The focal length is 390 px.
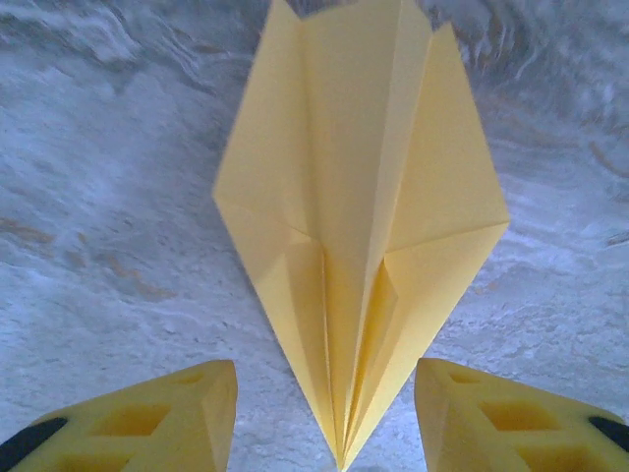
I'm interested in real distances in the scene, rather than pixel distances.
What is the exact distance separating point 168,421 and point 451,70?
0.548ft

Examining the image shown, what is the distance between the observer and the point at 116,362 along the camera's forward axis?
162 mm

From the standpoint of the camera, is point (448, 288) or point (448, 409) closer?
point (448, 409)

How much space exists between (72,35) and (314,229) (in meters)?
0.130

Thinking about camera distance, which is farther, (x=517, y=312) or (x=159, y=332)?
(x=517, y=312)

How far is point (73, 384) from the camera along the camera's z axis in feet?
0.525

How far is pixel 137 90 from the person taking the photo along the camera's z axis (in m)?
0.163

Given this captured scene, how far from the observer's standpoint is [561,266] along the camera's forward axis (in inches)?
7.39

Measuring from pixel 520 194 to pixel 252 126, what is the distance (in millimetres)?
130

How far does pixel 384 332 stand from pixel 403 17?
12.1 centimetres

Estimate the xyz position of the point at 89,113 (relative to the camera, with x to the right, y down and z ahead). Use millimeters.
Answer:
(-97, -52, 161)

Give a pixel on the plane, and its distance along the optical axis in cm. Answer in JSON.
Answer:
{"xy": [359, 226], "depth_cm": 15.2}

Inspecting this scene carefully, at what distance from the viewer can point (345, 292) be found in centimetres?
15.6

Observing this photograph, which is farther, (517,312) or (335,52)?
(517,312)

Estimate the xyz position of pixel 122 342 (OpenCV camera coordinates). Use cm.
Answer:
(-8.4, 4.5, 16.3)

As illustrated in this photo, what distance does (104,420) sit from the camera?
6.5cm

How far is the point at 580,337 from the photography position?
18.9 centimetres

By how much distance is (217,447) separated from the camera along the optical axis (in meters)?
0.080
